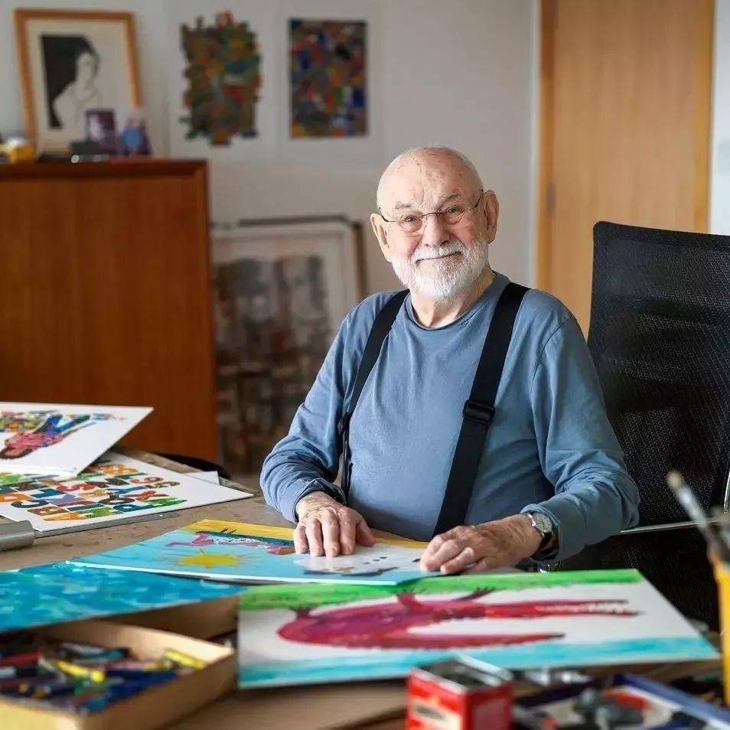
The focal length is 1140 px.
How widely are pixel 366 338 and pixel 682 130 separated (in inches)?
104

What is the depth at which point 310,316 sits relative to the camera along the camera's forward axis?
4.95 metres

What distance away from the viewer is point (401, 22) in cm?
498

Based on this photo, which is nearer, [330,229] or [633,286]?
[633,286]

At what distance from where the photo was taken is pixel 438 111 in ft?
16.7

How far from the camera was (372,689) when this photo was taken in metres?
1.12

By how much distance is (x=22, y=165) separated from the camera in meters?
3.93

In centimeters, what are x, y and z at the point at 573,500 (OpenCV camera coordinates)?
(30, 19, 164)

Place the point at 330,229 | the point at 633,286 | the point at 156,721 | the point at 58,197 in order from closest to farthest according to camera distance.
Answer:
the point at 156,721 < the point at 633,286 < the point at 58,197 < the point at 330,229

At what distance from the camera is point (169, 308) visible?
4.18m

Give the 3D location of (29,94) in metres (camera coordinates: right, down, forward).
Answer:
(-1.29, -1.04, 4.39)

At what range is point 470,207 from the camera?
1.92 m

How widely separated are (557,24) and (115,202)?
2.20 m

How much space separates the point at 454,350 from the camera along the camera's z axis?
189 cm

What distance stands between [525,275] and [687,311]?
3325 millimetres

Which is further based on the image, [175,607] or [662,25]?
[662,25]

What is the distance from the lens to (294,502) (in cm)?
175

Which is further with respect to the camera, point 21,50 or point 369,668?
point 21,50

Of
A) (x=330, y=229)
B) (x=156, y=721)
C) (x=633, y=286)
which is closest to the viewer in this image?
(x=156, y=721)

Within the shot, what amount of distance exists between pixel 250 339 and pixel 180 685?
384cm

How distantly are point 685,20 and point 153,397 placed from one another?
2.40 meters

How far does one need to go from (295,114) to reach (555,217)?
1258mm

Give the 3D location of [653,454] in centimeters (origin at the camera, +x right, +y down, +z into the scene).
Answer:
(53, 17, 211)
